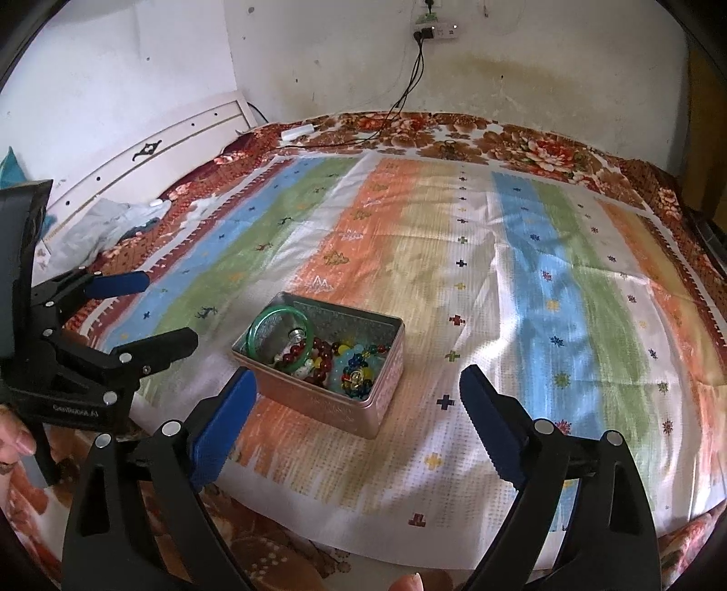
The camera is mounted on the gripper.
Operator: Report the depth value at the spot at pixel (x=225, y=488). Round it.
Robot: 19 cm
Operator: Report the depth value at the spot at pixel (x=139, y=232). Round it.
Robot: 57 cm
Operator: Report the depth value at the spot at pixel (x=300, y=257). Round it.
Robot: 44 cm
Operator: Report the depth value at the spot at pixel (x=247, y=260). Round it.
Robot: 44 cm
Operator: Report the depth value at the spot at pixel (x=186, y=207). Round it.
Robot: 67 cm
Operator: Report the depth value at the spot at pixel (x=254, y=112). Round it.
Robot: 112 cm
